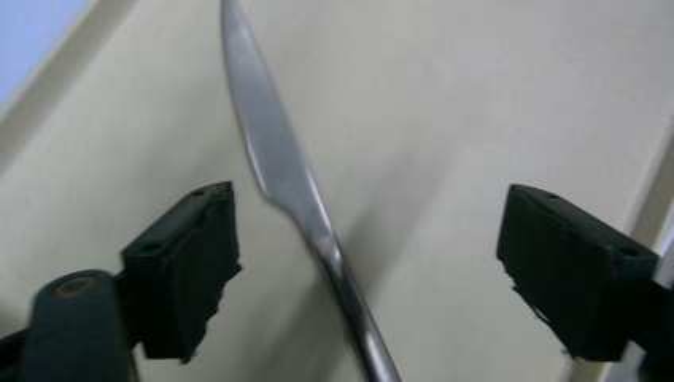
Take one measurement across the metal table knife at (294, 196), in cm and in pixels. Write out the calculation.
True size ≈ 1.9 cm
Endpoints: (276, 205), (316, 188)
Size in the image = sqrt((316 - 276)^2 + (205 - 188)^2) = 43 px
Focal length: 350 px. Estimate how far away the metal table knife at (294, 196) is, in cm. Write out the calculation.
Distance from the camera = focal length * true size / size in the image = 350 * 1.9 / 43 = 15.5 cm
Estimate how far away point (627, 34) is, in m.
0.184
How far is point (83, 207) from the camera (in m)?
0.141
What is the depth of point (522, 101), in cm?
17.3
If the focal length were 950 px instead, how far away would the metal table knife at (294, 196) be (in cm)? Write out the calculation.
Distance from the camera = focal length * true size / size in the image = 950 * 1.9 / 43 = 42.0 cm
